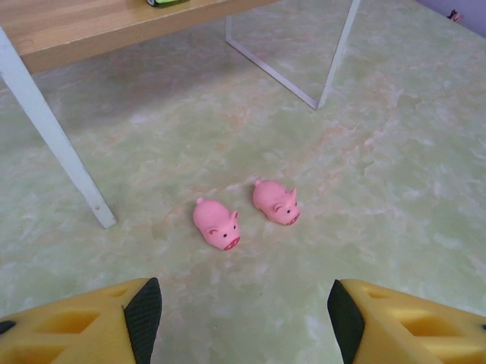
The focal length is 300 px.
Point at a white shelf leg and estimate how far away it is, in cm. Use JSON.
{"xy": [16, 75], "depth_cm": 14.6}
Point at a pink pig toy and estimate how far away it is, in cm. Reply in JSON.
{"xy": [218, 227], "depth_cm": 24.7}
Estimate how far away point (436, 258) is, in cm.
26.9
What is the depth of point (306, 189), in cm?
30.8
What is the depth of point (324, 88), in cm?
35.7
